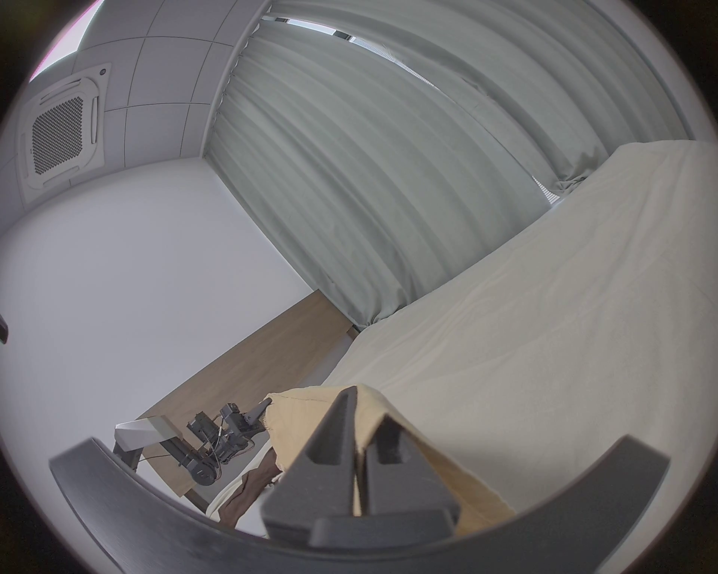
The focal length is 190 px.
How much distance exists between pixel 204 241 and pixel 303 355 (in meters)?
1.106

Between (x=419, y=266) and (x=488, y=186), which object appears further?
(x=419, y=266)

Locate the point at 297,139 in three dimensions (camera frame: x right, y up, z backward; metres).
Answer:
(-0.402, 0.971, -1.055)

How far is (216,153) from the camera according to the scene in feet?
4.664

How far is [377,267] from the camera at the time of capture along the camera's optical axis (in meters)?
1.183

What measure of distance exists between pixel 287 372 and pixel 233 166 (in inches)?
69.59

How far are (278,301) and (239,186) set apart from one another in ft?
3.668

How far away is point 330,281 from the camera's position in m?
1.462

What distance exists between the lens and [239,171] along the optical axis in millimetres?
1370

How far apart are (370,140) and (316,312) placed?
3.729ft

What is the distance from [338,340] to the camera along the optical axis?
4.410 feet

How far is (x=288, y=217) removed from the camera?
1.351 m

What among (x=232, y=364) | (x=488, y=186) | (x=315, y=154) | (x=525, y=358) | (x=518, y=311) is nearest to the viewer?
(x=525, y=358)

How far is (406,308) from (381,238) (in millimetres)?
450

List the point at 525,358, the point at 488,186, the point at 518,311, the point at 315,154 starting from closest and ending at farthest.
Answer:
the point at 525,358 → the point at 518,311 → the point at 488,186 → the point at 315,154

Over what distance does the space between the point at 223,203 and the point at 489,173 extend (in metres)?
1.970

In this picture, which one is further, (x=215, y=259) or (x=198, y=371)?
(x=215, y=259)

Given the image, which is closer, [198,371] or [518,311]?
[518,311]

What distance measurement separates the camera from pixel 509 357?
0.296m

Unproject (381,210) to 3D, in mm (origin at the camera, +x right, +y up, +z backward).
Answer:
(127, 423, -1022)

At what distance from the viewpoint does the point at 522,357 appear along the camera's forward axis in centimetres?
27.2

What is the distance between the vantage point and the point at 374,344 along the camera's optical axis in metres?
1.006

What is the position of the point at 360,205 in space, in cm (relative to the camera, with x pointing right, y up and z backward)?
(1.1, 48.5, -110.0)
